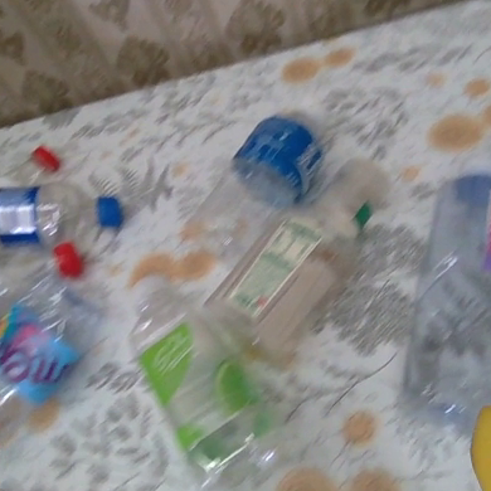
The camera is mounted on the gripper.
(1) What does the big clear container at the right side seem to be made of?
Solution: Clear plastic
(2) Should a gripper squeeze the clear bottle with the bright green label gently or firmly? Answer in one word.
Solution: Gently
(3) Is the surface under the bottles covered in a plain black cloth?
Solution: No, it's white with a leafy pattern.
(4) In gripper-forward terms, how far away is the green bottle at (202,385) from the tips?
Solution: Around 16 centimetres.
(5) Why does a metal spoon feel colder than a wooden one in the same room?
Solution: Metal conducts heat away from your hand faster than wood does.
